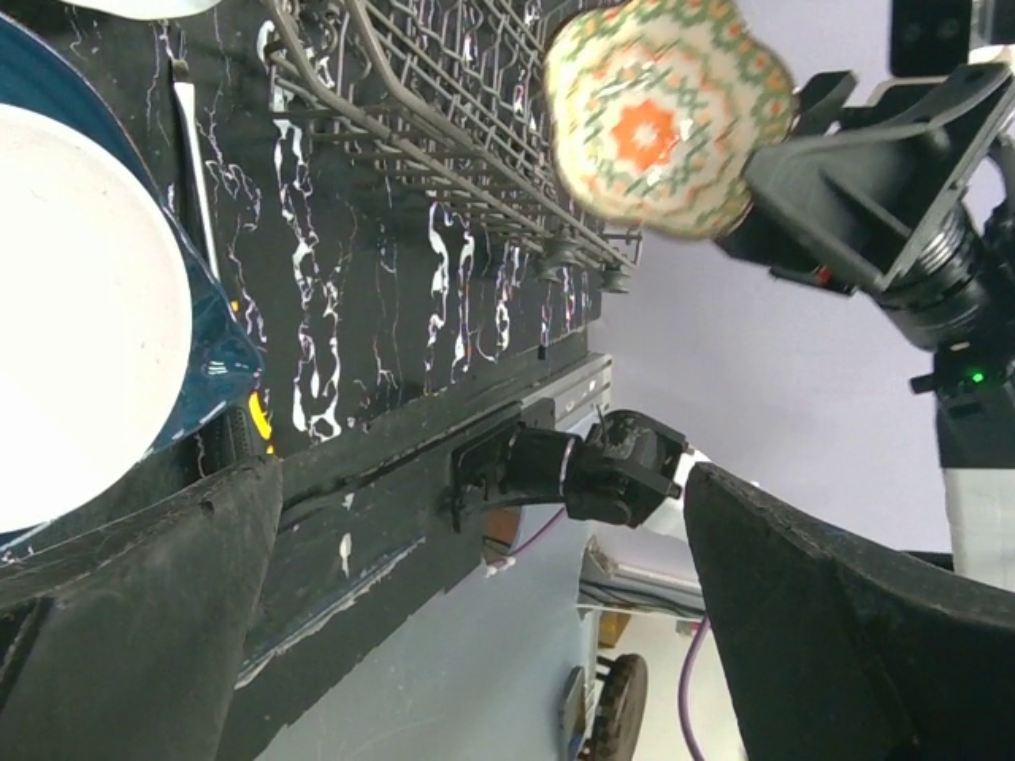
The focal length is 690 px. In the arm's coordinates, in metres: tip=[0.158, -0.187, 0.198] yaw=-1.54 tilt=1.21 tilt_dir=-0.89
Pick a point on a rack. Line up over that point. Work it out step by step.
Rack: pixel (444, 51)
Spot straight below the gripper: (95, 397)
Gap right in the image ≈ 0.299 m
Gap up in the image ≈ 0.149 m
Image right, in the arm's axes = (cos(yaw), sin(yaw)) = (cos(-1.54), sin(-1.54)) = (0.031, -1.000)
Image up, in the arm's axes = (-sin(yaw), cos(yaw)) = (1.000, 0.031)
Move = gap right · image right + gap up · image up = 0.299 · (0.031, -1.000) + 0.149 · (1.000, 0.031) = (0.158, -0.294) m
New position = tip + move = (0.158, -0.187) + (0.158, -0.294) = (0.316, -0.481) m
Length of the move = √(0.158² + (-0.294)²) = 0.334 m
Lined up already (within 0.02 m)? 0.334 ≥ 0.02, so no
